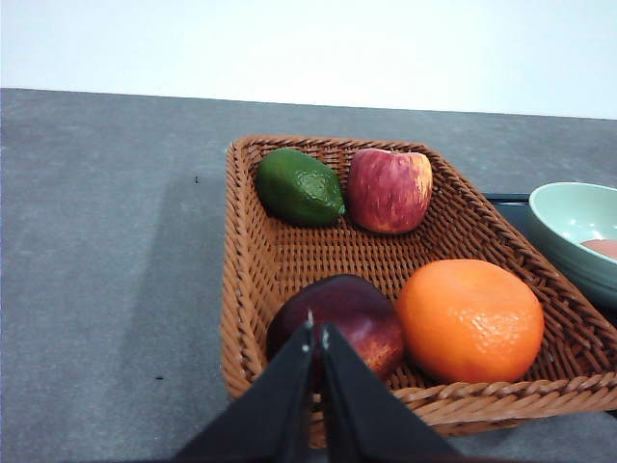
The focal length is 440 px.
(1) Which is farther out, the wide brown woven wicker basket or the large orange? Use a full sentence.
Solution: Measured from the camera, the farther of the wide brown woven wicker basket and the large orange is the wide brown woven wicker basket.
(2) Edge to edge, how wide is the dark red apple @ <388, 183>? Use a full sentence.
Solution: The dark red apple @ <388, 183> is approximately 6.7 cm in width.
(3) Camera-to-dark red apple @ <388, 183> range? Use a full sentence.
Solution: The distance between the lens and the dark red apple @ <388, 183> is 33.7 cm.
